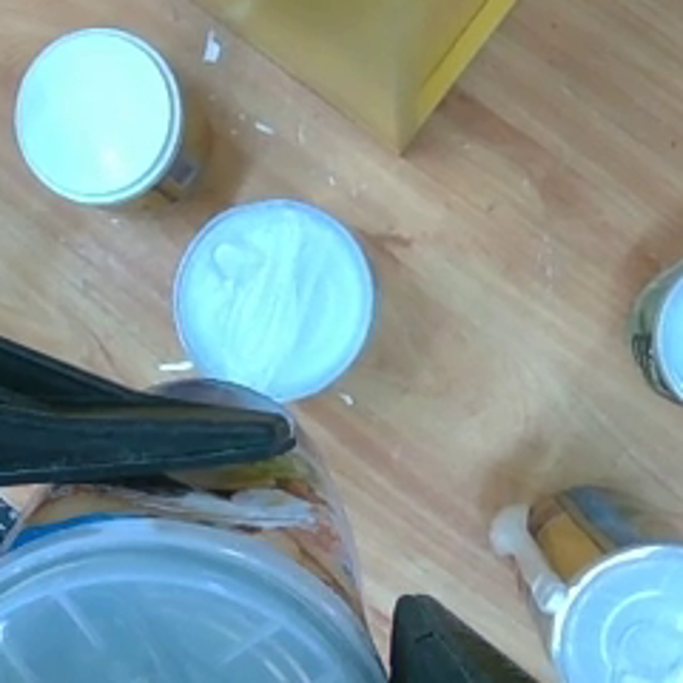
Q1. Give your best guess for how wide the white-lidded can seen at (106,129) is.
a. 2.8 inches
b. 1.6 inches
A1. a.

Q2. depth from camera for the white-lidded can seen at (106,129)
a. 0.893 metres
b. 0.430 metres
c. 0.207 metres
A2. b.

